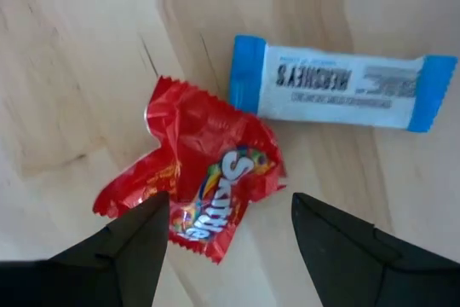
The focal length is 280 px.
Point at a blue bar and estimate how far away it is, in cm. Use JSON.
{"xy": [341, 83], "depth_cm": 11.6}
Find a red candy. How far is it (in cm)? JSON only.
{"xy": [204, 184], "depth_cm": 10.9}
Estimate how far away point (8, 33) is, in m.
0.109
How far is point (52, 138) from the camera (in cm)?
12.3
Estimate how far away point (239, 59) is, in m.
0.113
